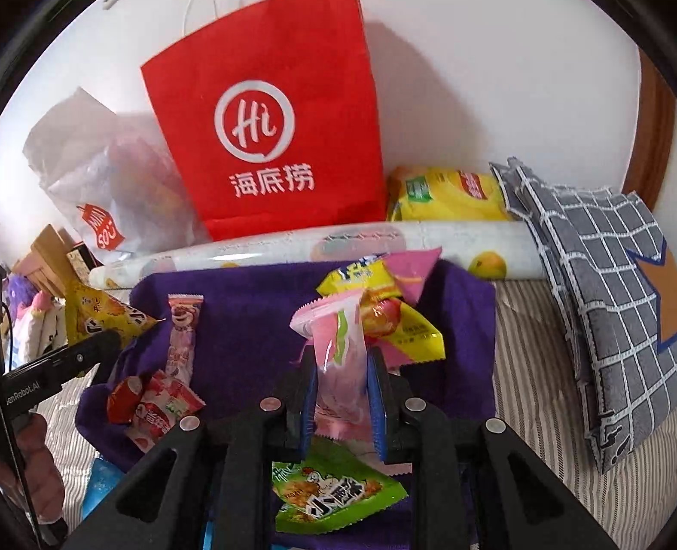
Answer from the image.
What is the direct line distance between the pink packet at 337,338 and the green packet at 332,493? 7.7 cm.
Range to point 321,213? 26.6 cm.
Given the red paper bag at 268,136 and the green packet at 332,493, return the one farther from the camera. The red paper bag.
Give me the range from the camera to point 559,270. 17.2 cm.
